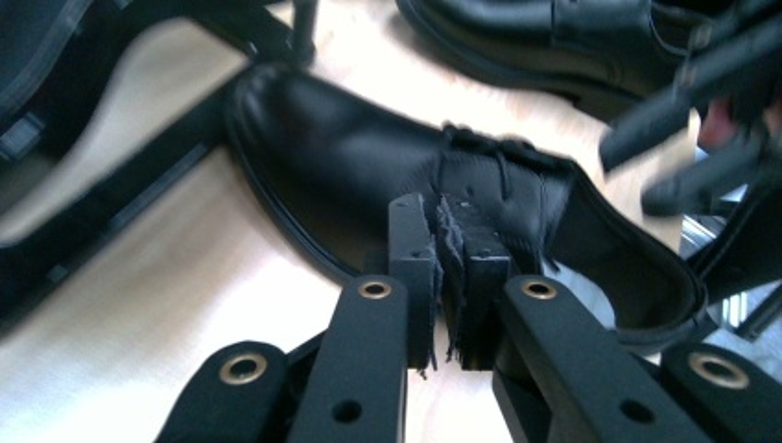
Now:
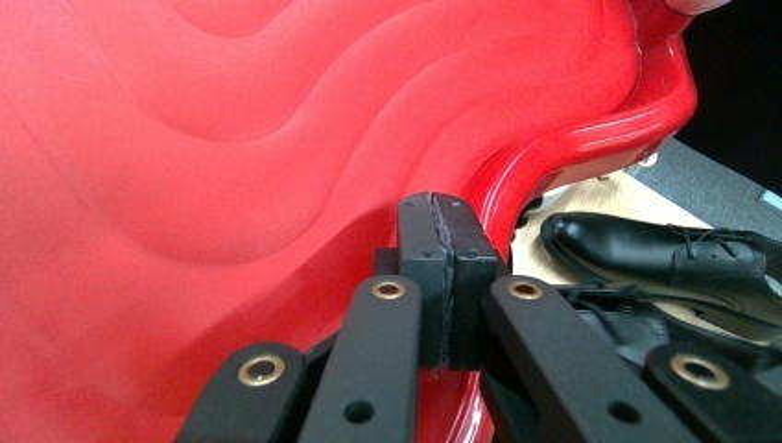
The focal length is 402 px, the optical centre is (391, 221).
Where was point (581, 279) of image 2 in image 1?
[449, 56]
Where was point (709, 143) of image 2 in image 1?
hidden
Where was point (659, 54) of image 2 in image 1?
out of view
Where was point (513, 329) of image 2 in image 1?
on the gripper
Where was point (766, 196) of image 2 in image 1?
hidden
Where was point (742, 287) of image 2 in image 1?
[625, 37]
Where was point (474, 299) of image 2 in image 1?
on the gripper
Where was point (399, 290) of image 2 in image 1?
on the gripper
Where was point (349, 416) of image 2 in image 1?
on the gripper
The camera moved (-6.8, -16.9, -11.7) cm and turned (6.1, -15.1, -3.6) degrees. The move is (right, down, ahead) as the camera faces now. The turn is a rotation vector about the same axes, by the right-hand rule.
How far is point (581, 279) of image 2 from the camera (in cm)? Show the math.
Same point in image 1: (449, 56)
Lens distortion: small
Without the rotation = (449, 56) rotated by (-6.1, 15.1, 3.6) degrees = (569, 101)
Disparity in y = 101 − 279 = -178 px
Pixels from centre = 101 − 221 = -120 px
Depth = (focal length × move down − pixels from centre × move ahead) / disparity = (402 × (-16.9) − (-120) × (-11.7)) / (-178) = (-6793.8 − 1404) / (-178) = -8197.8 / (-178) = 46.1 cm
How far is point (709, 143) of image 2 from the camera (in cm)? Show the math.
Same point in image 1: hidden, so can't triangulate
Depth by eye ≈ 131.4 cm
